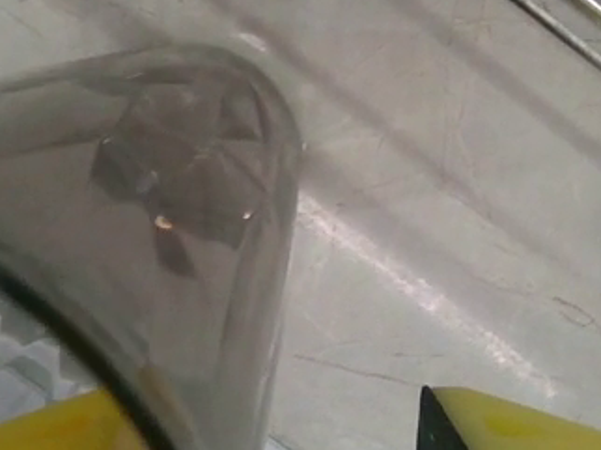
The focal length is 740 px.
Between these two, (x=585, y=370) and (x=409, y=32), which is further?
(x=585, y=370)

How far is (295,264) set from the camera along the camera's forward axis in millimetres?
213

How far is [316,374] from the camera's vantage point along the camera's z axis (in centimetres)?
22.7

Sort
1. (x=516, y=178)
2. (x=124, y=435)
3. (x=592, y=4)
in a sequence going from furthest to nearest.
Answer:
1. (x=516, y=178)
2. (x=592, y=4)
3. (x=124, y=435)

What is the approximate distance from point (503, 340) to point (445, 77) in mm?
78

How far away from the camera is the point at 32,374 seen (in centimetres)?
23.6

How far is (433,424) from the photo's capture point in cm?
8.7

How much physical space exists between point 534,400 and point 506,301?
0.109 ft

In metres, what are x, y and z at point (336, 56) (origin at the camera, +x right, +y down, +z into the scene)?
(0.009, -0.044, 0.187)

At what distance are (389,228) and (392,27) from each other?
0.055 m

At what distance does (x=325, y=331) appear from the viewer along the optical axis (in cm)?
22.0

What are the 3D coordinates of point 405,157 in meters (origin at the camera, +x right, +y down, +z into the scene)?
(0.028, -0.018, 0.196)

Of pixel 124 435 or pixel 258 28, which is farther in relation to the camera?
pixel 258 28

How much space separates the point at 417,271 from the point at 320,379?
47 millimetres

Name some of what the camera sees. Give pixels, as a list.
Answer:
- grey cup (60, 200)

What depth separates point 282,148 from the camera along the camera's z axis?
0.646 ft

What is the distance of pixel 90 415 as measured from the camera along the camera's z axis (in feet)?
0.268

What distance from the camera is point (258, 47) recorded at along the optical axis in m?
0.189
